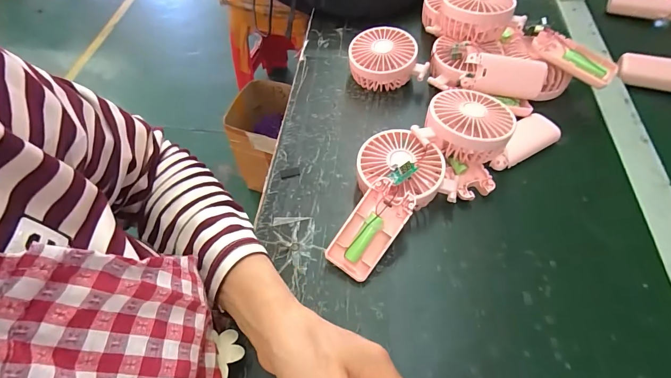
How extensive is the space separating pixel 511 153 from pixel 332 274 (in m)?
0.239

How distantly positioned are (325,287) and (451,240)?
0.135 m

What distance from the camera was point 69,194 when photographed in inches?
7.10

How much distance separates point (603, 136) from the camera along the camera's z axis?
16.24 inches

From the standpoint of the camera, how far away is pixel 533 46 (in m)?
0.414

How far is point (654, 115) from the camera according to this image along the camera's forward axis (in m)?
0.481

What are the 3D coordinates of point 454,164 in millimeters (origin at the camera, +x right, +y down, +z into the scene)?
(132, -27, 378)

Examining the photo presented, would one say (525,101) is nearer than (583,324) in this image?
No

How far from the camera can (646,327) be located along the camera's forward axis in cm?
29.8

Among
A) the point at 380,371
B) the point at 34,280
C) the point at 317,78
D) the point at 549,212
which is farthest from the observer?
the point at 317,78

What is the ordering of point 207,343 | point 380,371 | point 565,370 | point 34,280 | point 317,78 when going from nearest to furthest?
point 34,280 < point 380,371 < point 207,343 < point 565,370 < point 317,78

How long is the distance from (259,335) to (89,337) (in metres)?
0.094

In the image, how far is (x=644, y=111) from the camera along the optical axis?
0.482 m

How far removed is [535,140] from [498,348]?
9.08 inches

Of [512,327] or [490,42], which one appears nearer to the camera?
[512,327]

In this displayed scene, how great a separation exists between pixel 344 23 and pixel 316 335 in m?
0.480

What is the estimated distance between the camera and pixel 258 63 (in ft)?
4.750

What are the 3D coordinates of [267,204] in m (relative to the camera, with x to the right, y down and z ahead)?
(-0.076, 0.017, 0.380)

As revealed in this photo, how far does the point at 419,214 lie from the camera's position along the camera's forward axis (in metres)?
0.365

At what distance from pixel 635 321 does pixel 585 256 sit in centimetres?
6.3

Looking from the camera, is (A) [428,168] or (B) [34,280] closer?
(B) [34,280]

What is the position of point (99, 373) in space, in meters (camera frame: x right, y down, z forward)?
(-0.111, 0.087, 0.162)

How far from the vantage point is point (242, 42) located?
3.658ft
